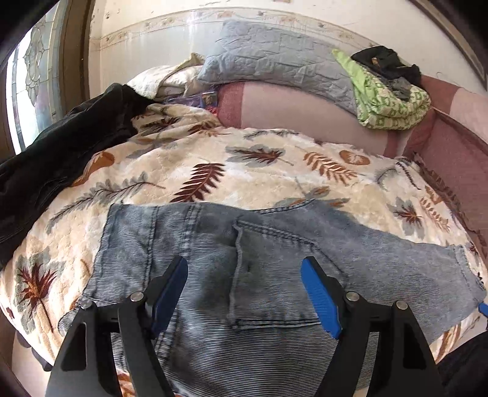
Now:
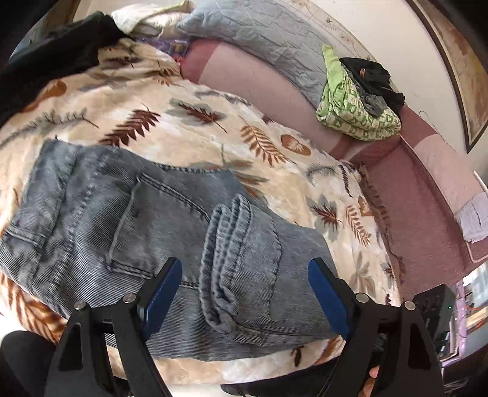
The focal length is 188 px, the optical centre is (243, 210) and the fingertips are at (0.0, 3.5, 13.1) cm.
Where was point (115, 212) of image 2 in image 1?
[225, 270]
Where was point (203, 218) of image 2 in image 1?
[314, 250]
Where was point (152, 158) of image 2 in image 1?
[236, 206]
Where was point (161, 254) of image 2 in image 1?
[284, 299]
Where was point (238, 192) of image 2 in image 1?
[334, 218]
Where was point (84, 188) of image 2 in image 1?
[175, 251]
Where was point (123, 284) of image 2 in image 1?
[253, 341]
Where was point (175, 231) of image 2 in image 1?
[290, 273]
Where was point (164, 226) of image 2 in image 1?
[279, 271]
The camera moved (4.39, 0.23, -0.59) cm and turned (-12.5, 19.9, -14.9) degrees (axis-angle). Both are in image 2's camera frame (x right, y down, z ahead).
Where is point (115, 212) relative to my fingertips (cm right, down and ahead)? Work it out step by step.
Match in image 1: (225, 270)
Lens distortion: too large to triangulate
Depth by eye ~ 13.7 cm
Right of the camera ~ -11.2 cm
Down from the camera ~ 0.2 cm
Offset = (right, down, depth) - fingertips = (-11.2, 0.2, 13.7) - (0.0, 3.5, 13.1) = (-11.2, -3.3, 0.6) cm
Between the fingers? no
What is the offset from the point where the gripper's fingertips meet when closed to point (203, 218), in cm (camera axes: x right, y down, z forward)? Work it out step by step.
Match in image 1: (314, 250)
Lens distortion: too large to triangulate
Depth by eye ~ 22.2 cm
Right of the camera = (x - centre x) * depth / focal length = (203 - 243) * 22.2 / 188 = -4.7 cm
Down from the camera = (y - centre y) * depth / focal length = (218 - 210) * 22.2 / 188 = 0.9 cm
Offset = (right, down, depth) - fingertips = (-4.7, 0.9, 22.2) - (0.0, 3.5, 13.1) = (-4.7, -2.6, 9.1) cm
Between the fingers? no
